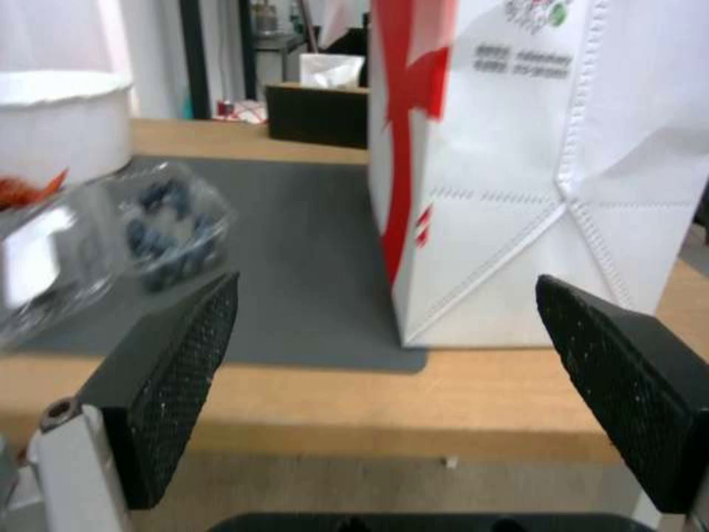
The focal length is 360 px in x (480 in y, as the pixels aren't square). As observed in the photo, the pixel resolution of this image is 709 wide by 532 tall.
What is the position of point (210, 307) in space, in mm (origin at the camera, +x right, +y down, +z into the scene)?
(-40, 8, 101)

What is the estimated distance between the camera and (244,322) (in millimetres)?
286

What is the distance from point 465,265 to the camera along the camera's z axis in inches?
9.00

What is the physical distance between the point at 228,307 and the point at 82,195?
36.2cm

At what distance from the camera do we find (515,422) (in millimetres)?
213

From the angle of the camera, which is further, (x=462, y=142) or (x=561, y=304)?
(x=462, y=142)

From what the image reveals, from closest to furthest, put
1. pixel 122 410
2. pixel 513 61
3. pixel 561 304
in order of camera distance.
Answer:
pixel 122 410
pixel 561 304
pixel 513 61

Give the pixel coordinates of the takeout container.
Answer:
(173, 229)

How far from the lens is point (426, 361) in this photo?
248 millimetres

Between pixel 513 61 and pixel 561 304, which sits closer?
pixel 561 304

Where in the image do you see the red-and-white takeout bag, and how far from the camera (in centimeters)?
[532, 170], 20.9 centimeters

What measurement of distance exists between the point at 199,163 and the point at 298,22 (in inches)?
77.48

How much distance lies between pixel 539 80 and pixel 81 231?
38.2 cm

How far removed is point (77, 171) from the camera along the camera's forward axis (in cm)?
47.2

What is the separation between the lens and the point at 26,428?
0.711 ft

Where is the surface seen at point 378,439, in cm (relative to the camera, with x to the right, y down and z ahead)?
(1.5, 7.5, 20.9)

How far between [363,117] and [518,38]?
1.567 feet

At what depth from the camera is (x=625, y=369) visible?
81 mm

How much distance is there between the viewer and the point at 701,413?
65 millimetres
